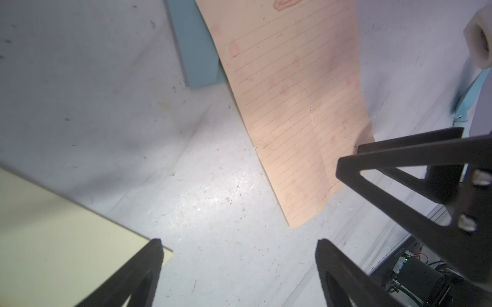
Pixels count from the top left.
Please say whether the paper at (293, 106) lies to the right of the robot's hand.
Yes
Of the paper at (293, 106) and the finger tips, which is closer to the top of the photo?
The paper at (293, 106)
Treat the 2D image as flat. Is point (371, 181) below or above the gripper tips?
Above
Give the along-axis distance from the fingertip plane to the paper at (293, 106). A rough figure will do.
96 mm
